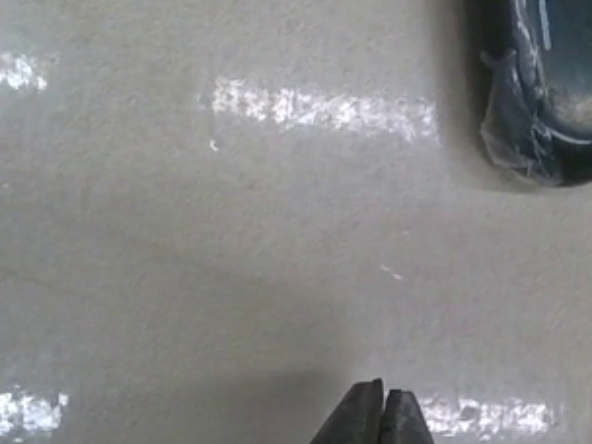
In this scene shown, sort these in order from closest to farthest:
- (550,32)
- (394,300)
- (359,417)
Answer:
(359,417) < (550,32) < (394,300)

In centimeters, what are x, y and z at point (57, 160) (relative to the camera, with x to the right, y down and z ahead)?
(-4.6, -1.2, 16.1)

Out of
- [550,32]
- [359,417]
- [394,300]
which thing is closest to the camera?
[359,417]

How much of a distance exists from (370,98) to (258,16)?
0.095 feet

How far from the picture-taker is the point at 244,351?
0.167m

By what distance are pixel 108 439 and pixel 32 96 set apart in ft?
0.232

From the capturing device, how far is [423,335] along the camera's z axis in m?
0.173

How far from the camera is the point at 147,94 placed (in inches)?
6.41

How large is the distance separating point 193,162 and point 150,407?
2.06 inches

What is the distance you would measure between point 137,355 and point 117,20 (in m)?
0.068

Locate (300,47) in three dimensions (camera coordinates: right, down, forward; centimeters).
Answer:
(0.2, -3.7, 16.7)

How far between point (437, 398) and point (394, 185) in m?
0.051

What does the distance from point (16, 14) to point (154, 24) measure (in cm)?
2.5

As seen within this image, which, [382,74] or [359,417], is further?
[382,74]

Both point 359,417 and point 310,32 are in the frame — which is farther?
point 310,32

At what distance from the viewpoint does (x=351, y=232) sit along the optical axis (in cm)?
17.0

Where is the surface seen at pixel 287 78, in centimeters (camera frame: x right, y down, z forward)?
(-0.1, -3.0, 16.7)

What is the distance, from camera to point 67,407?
0.163m

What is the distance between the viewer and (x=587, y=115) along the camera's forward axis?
152 mm

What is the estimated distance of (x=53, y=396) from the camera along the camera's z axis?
162 mm

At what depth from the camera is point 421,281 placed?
0.173 metres

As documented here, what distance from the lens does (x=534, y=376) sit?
0.178m
